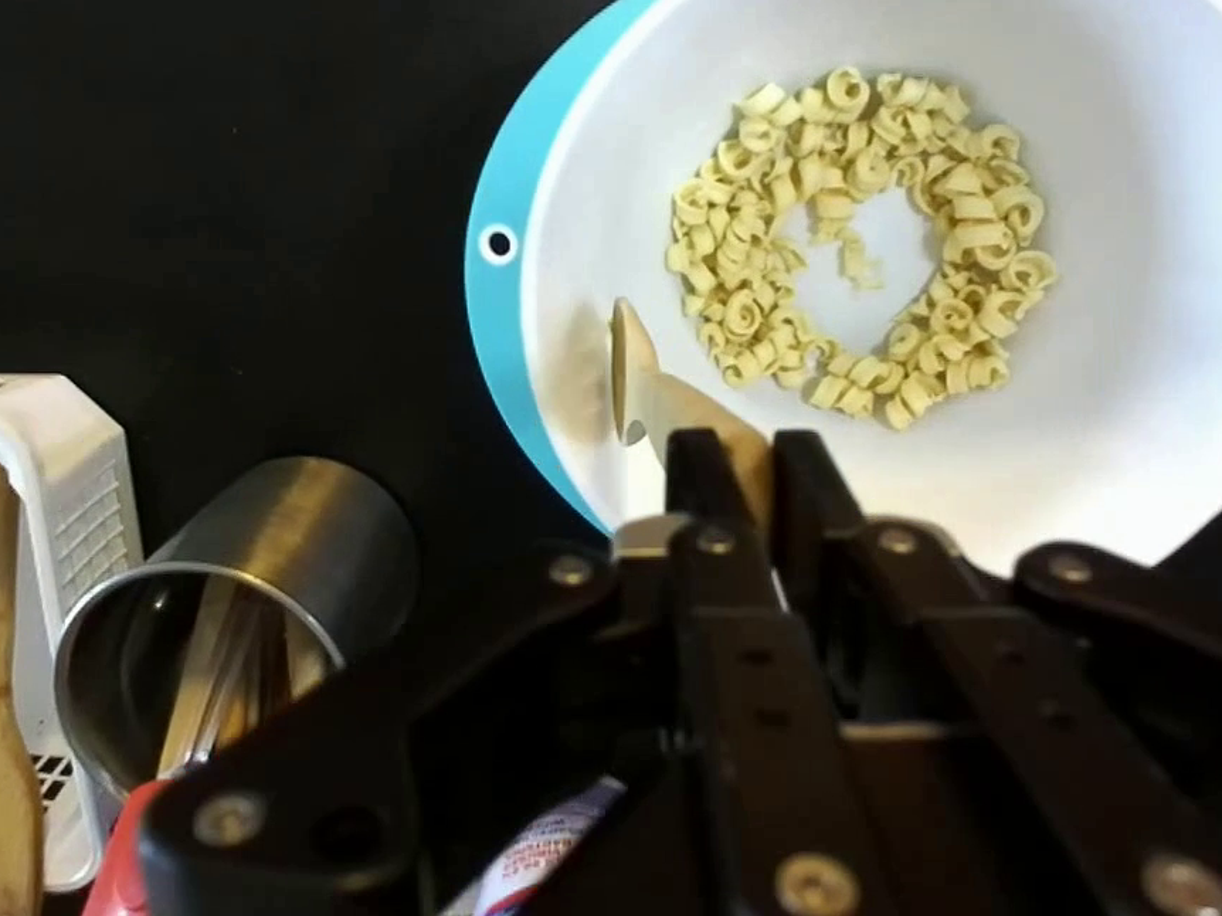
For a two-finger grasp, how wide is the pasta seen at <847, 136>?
18.2 centimetres
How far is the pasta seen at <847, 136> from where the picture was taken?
50.2 centimetres
